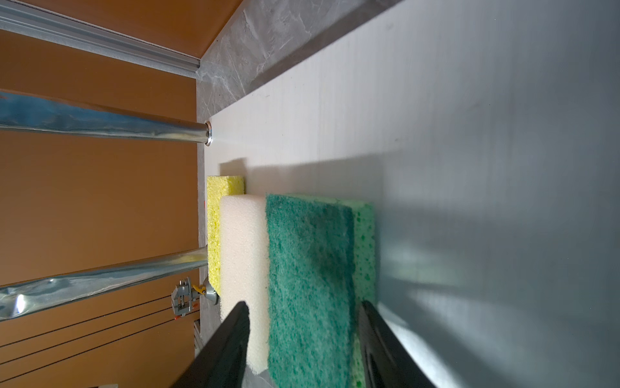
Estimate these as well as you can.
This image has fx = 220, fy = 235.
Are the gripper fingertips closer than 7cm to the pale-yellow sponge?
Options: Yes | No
No

